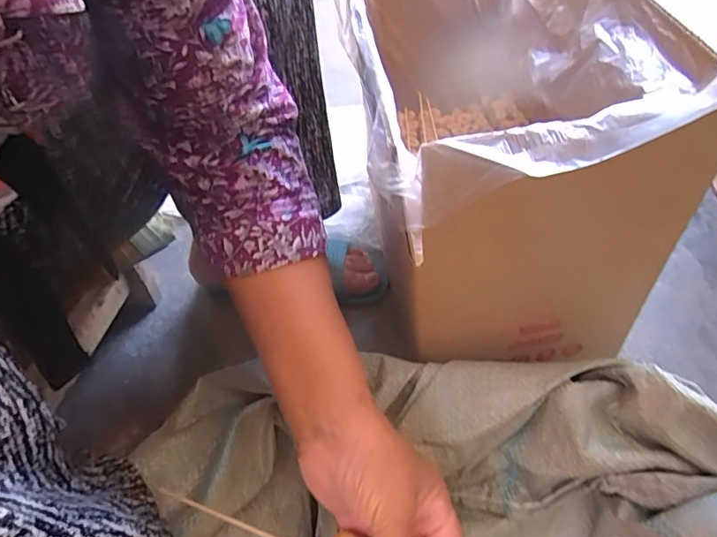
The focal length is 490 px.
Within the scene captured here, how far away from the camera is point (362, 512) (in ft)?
0.921

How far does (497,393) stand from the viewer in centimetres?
33.8

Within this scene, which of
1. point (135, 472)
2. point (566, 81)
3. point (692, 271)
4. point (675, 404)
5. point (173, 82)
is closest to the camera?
point (173, 82)

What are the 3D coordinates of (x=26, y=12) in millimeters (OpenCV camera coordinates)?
(-107, -82, 168)

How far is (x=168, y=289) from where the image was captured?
0.660m

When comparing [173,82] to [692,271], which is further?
[692,271]

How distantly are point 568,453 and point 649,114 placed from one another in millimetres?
227

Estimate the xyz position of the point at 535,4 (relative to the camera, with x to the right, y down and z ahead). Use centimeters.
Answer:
(18.0, -26.6, 49.1)

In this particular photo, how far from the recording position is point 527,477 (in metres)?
0.369

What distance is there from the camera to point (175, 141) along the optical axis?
319 mm

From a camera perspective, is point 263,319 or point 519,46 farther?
point 519,46

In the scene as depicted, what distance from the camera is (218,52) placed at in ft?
0.920

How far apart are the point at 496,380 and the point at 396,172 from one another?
0.569 ft

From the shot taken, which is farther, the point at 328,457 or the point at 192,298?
the point at 192,298

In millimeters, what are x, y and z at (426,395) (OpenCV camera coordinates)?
(52, 94, 361)

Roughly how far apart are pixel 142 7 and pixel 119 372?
0.441 metres

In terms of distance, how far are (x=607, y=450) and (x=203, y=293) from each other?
49.4 centimetres

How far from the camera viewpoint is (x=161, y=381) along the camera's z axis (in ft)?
1.878

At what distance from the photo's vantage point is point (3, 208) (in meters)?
0.308

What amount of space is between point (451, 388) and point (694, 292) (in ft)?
1.361

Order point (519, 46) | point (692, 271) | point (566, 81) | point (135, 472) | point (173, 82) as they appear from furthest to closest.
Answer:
point (692, 271) → point (519, 46) → point (566, 81) → point (135, 472) → point (173, 82)

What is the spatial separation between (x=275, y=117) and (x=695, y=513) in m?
0.370

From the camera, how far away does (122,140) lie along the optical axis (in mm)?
400
